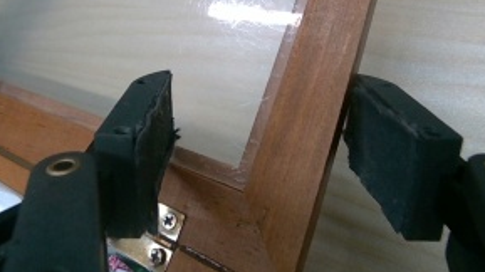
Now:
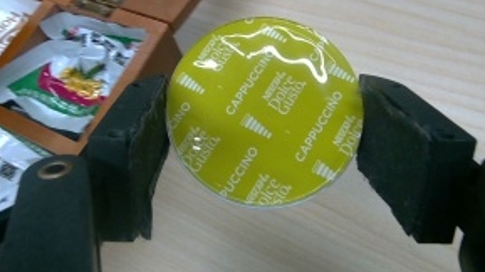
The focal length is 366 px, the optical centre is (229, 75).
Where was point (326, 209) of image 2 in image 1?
out of view
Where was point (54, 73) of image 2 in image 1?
out of view
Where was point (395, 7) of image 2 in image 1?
out of view
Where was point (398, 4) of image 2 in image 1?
out of view
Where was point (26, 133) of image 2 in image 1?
out of view
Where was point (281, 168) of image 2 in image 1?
out of view
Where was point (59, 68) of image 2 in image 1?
out of view
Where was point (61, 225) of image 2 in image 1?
on the gripper
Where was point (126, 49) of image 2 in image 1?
out of view
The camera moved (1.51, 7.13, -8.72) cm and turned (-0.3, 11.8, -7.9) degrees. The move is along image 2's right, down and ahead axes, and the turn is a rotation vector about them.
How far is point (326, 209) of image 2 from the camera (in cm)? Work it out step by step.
Match in image 1: out of view, so can't triangulate
Depth: about 16.8 cm
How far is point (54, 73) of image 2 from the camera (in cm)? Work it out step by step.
Match in image 1: out of view, so can't triangulate
Depth: about 16.5 cm
